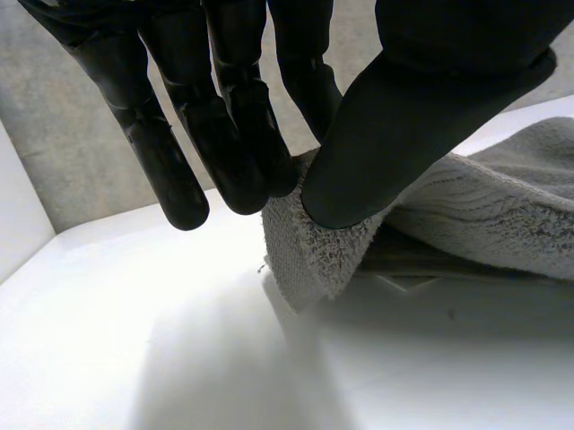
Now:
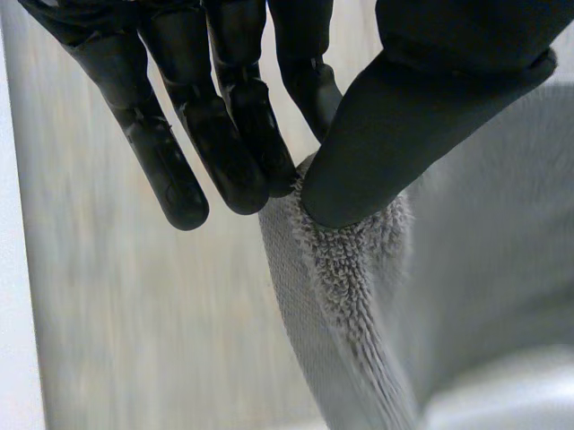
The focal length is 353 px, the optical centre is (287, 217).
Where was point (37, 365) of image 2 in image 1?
[4, 129]
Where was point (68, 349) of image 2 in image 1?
[29, 118]
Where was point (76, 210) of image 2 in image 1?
out of view
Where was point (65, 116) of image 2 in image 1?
out of view
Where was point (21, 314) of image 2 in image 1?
out of view
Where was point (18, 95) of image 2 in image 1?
out of view
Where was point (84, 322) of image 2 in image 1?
[36, 91]
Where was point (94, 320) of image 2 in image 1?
[45, 89]
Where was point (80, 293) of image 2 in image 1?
[22, 63]
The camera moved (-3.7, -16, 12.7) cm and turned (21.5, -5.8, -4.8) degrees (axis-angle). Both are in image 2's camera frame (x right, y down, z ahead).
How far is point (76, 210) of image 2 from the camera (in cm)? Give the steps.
Match in image 1: out of view, so can't triangulate
Depth ≈ 52.0 cm
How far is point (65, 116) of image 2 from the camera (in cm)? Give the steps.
Match in image 1: out of view, so can't triangulate
Depth ≈ 52.3 cm
